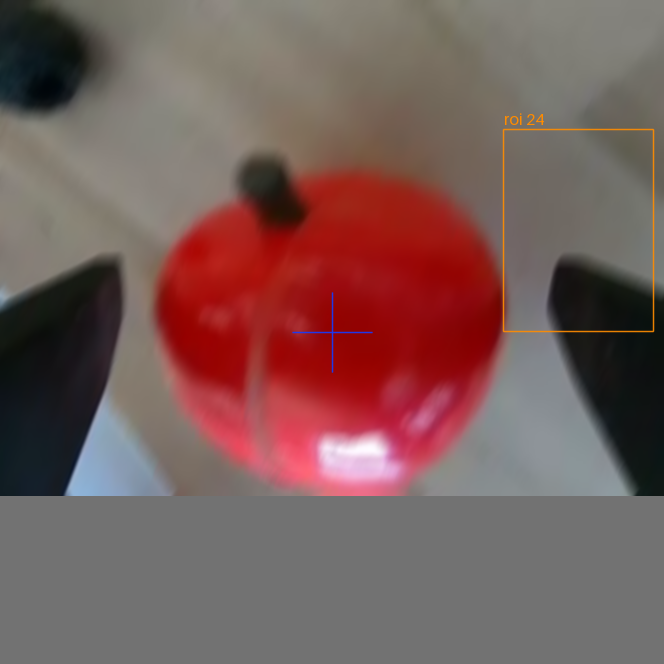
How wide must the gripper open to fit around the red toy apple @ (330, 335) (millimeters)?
around 55 mm
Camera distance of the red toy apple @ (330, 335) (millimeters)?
around 86 mm
